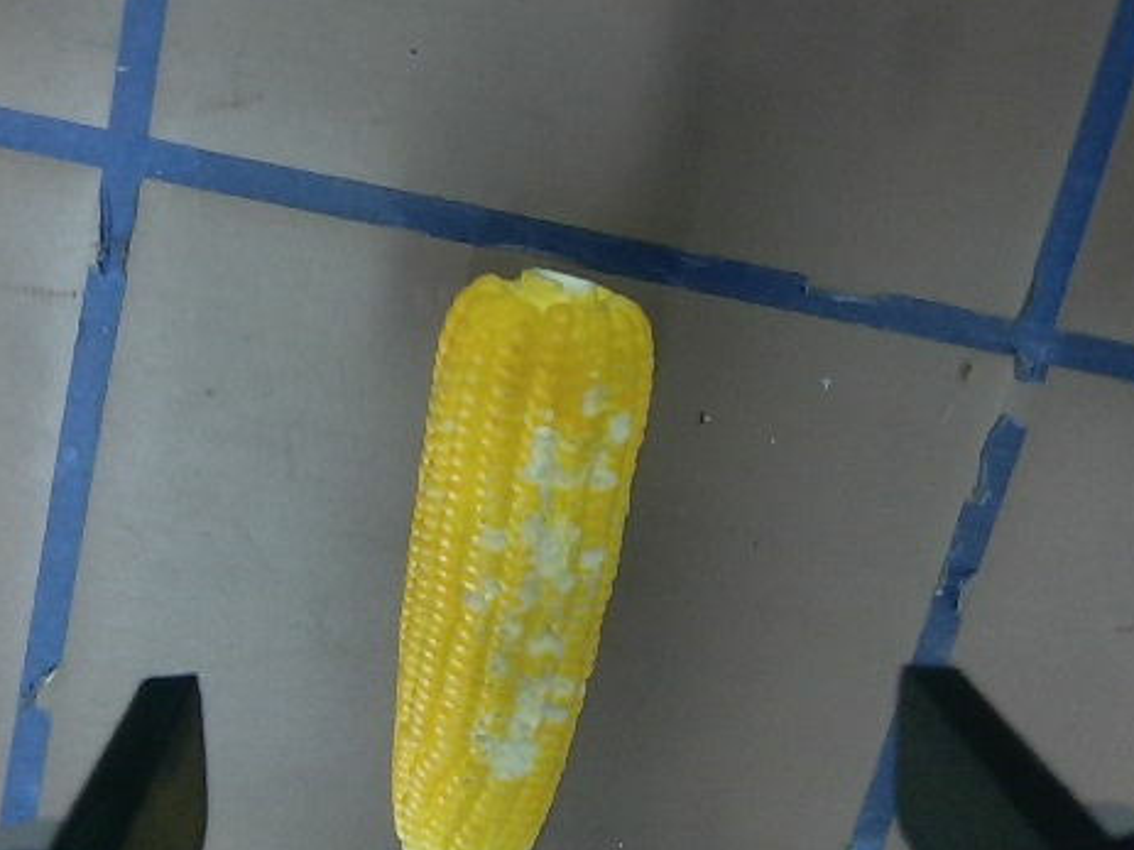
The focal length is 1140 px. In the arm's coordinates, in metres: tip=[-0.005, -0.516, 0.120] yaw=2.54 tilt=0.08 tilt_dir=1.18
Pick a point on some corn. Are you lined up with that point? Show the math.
Corn: pixel (540, 390)
Going straight down, the gripper lands at: (503, 468)
Error right in the picture ≈ 0.008 m
Error up in the picture ≈ 0.018 m
Picture right, in the arm's axes = (cos(yaw), sin(yaw)) = (cos(2.54), sin(2.54)) = (-0.824, 0.566)
Picture up, in the arm's axes = (-sin(yaw), cos(yaw)) = (-0.566, -0.824)
Move = error right × picture right + error up × picture up = 0.008 × (-0.824, 0.566) + 0.018 × (-0.566, -0.824) = (-0.017, -0.010) m
Target = tip + move = (-0.005, -0.516) + (-0.017, -0.010) = (-0.022, -0.526) m
Distance to move = √((-0.017)² + (-0.010)²) = 0.01972 m
Lined up (within 0.02 m)? 0.01972 < 0.02, so yes
